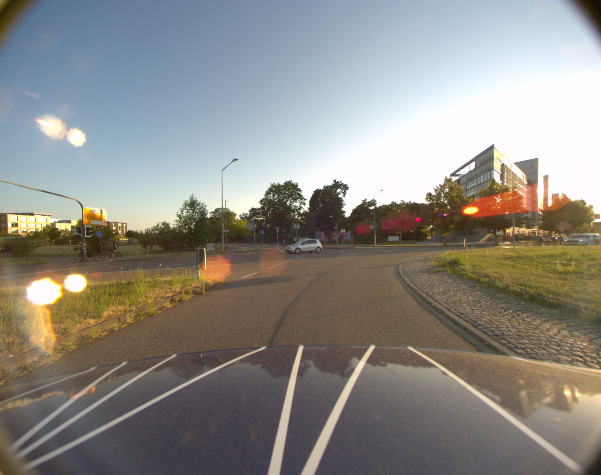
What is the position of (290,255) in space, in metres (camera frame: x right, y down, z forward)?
(-1.05, 1.53, 20.49)

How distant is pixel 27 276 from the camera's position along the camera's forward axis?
1128cm

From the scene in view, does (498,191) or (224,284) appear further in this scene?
(498,191)

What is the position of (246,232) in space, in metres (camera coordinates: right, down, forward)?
(-20.01, -2.68, 76.19)

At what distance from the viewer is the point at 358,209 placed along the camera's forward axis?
7019 cm

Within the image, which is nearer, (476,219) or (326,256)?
(326,256)

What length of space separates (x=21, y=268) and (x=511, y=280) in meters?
28.9

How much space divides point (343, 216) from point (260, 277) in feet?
137

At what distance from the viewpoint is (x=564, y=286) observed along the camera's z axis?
17.8 ft

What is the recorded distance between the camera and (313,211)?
172 feet

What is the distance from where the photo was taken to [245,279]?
891 cm

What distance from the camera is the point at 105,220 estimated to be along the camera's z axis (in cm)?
1941

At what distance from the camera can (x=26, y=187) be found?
1416 cm

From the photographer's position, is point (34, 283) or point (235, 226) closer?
point (34, 283)

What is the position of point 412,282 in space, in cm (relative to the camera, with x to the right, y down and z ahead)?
(373, 143, 713)

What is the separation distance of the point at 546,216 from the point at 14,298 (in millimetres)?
81853

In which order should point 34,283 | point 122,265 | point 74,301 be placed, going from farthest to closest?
1. point 122,265
2. point 34,283
3. point 74,301

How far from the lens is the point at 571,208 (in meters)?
50.9

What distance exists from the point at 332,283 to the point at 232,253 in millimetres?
18579

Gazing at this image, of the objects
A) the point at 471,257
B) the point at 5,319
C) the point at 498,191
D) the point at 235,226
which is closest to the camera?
the point at 5,319

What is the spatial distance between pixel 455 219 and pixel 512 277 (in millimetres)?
39418

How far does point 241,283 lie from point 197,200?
25740 millimetres

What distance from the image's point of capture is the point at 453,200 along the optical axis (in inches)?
1528
